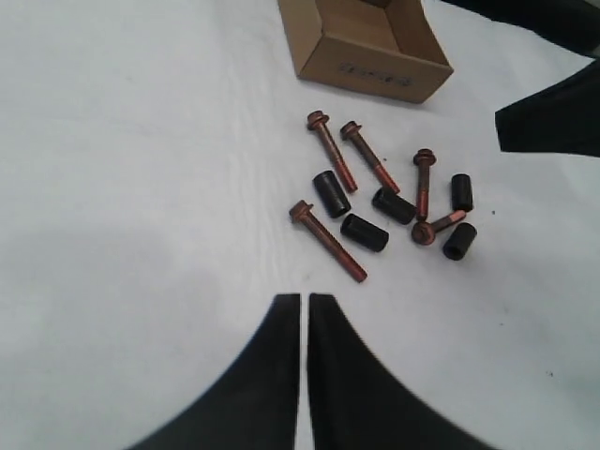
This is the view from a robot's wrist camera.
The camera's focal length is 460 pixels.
> camera distance: point <450, 362> less than point <548, 191>? Reply YES or NO.
YES
> Does the camera see point <195, 119> at a greater distance than point <382, 403>? Reply YES or NO.
YES
> Give me the depth of point <37, 351>. In centimeters, please. Tell me briefly.
Around 24.7 cm.
> In this photo, does point <2, 229> lie less than 50 cm from the point the shot was taken from? Reply YES or NO.
YES
> the depth at point <150, 335> (centimeters)? Tell me briefly.
27.4 cm or so.
